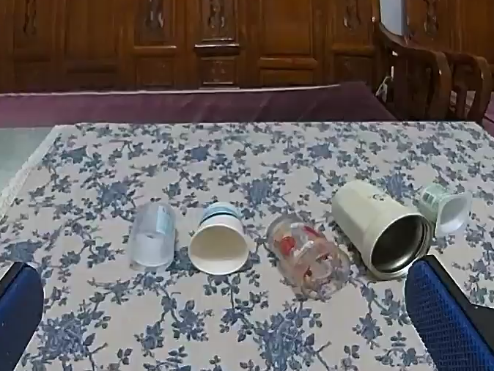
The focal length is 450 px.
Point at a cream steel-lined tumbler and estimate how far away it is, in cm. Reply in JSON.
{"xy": [381, 229], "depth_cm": 48.6}
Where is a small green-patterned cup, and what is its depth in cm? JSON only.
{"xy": [445, 207], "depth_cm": 57.9}
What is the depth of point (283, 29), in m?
1.580
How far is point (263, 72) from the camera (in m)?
1.600
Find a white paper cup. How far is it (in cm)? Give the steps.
Pixel: (220, 247)
Endpoints: (190, 239), (248, 239)
Span in the image = 248 - 190 = 58 px
Physical span ~ 6.8 cm
Depth = focal length * physical span / span in the image = 450 * 6.8 / 58 = 52.8 cm
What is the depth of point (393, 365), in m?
0.391
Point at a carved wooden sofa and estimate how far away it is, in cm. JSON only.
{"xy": [139, 34], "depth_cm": 159.0}
